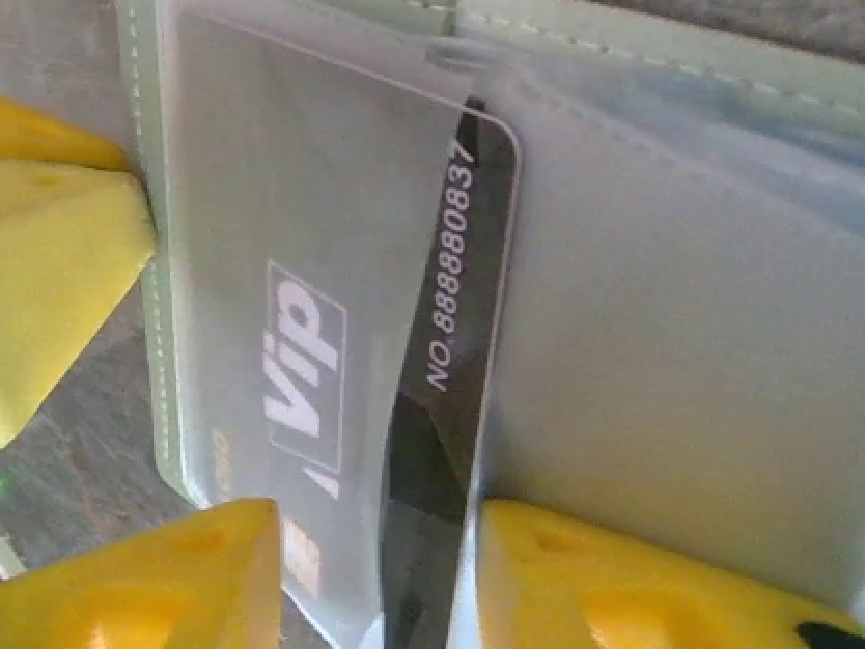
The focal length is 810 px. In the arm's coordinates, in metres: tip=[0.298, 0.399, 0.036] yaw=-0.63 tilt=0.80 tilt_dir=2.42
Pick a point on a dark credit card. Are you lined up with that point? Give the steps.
Dark credit card: at (459, 343)
Spot straight below the gripper: (443, 493)
Error right in the image ≈ 0.000 m
Error up in the image ≈ 0.021 m
Image right, in the arm's axes = (cos(yaw), sin(yaw)) = (cos(-0.63), sin(-0.63)) = (0.808, -0.589)
Image up, in the arm's axes = (-sin(yaw), cos(yaw)) = (0.589, 0.808)
Move = error right × image right + error up × image up = 0.000 × (0.808, -0.589) + 0.021 × (0.589, 0.808) = (0.012, 0.017) m
New position = tip + move = (0.298, 0.399) + (0.012, 0.017) = (0.310, 0.416) m
Length of the move = √(0.012² + 0.017²) = 0.021 m
Lined up (within 0.02 m)? 0.021 ≥ 0.02, so no
